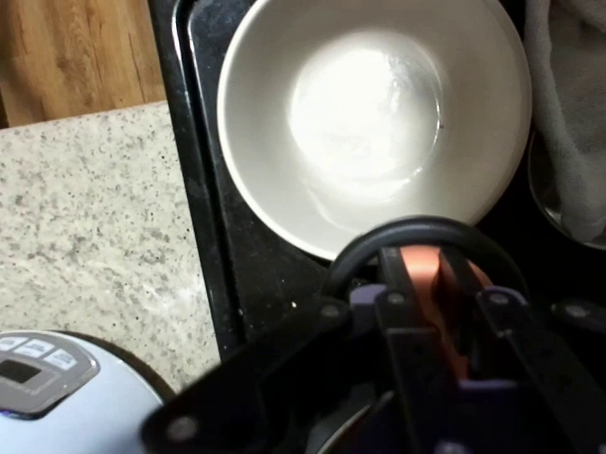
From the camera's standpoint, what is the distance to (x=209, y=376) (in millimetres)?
98

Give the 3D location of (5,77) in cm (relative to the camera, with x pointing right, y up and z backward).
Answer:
(-80.9, 41.0, -132.9)

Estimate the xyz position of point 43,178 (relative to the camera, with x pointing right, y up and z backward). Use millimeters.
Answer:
(-220, 42, -412)

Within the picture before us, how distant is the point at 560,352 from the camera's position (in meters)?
0.093

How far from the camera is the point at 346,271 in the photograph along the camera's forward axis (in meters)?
0.167

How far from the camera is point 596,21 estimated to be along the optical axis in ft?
0.777

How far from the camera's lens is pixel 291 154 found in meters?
0.304

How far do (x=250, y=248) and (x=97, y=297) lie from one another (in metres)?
0.164

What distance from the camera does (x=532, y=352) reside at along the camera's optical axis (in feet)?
0.306

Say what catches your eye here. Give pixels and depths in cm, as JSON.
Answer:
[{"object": "counter", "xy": [53, 221], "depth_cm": 41.7}]

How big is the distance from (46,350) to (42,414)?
6.5 cm

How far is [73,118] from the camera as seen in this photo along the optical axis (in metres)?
0.404

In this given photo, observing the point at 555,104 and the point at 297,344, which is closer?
the point at 297,344

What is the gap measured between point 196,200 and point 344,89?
5.29 inches

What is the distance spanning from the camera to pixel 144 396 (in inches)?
15.15

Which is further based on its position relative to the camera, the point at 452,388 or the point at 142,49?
the point at 142,49

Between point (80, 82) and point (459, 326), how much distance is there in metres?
1.403

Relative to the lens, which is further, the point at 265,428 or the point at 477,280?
the point at 477,280
